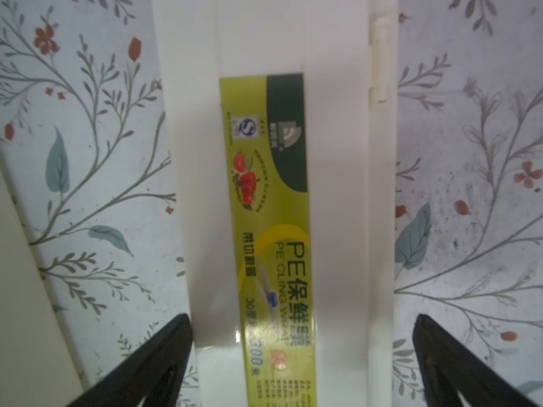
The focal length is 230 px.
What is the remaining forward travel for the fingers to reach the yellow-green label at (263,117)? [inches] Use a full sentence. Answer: The gripper's remaining advance to be level with the yellow-green label at (263,117) is 0.9 inches.
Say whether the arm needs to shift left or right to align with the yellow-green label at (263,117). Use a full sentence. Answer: In this image, the yellow-green label at (263,117) sits on the gripper's left.
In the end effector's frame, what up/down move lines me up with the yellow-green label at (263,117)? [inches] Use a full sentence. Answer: The gripper's vertical error to the yellow-green label at (263,117), expressed in its own frame, is 3.0 inches up.
